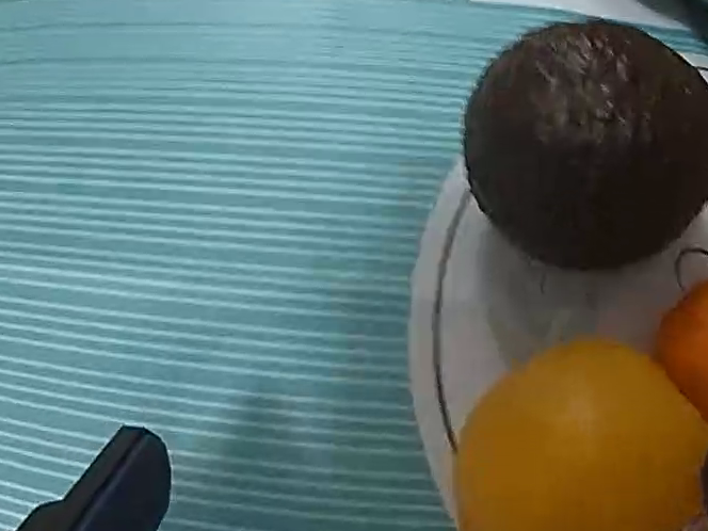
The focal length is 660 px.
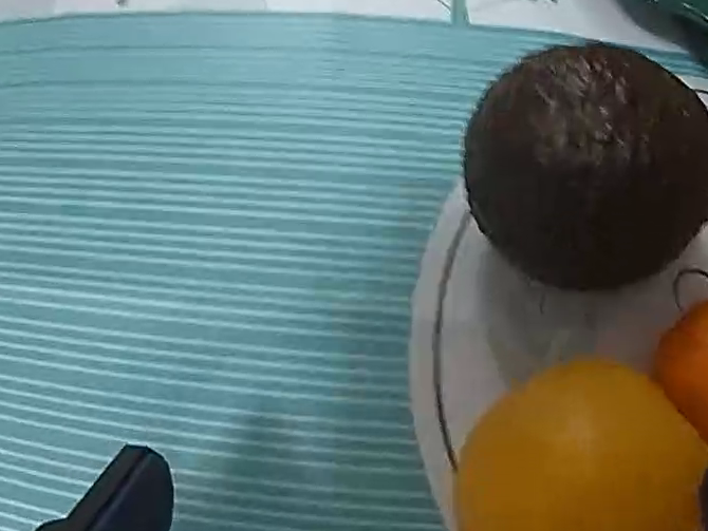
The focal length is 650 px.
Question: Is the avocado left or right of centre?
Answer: right

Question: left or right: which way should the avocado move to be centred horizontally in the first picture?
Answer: left

